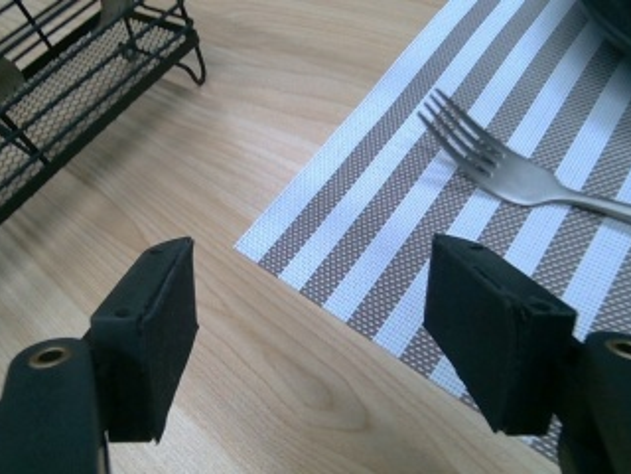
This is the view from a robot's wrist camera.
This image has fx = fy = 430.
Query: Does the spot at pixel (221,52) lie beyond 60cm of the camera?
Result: No
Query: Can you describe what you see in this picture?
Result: A metal fork lies on a striped placemat on a wooden surface, with a black wire rack nearby and the two dark jaws of my gripper in the foreground.
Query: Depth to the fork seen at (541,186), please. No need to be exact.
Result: It's about 18cm away.
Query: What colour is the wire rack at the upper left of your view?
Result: The wire rack is black.
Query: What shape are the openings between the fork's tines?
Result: Long, narrow slots
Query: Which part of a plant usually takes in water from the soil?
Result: The roots
